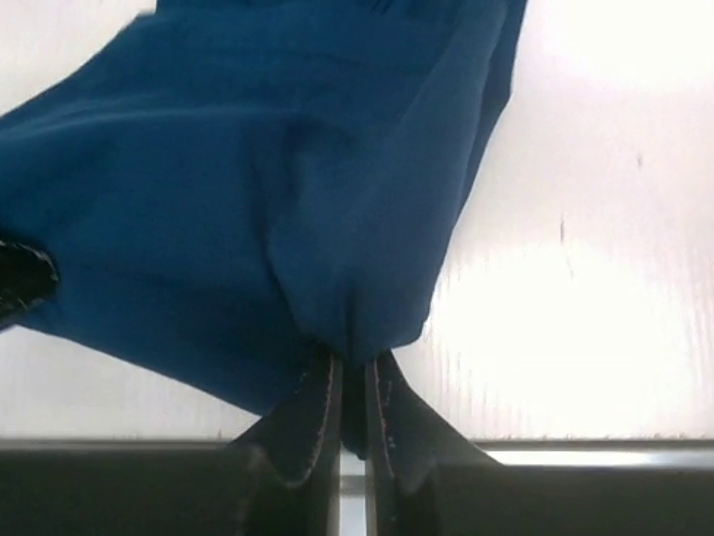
<question>Is the separation between point (684,405) and the camera under 0.31 metres?
Options: Yes | No</question>
<answer>Yes</answer>
<question>Camera-to-point (136,430) range?
Options: 0.248 metres | 0.075 metres | 0.136 metres</question>
<answer>0.248 metres</answer>
<question>Distance of point (703,409) from the lens?
Options: 0.120 metres | 0.870 metres | 0.232 metres | 0.449 metres</question>
<answer>0.232 metres</answer>
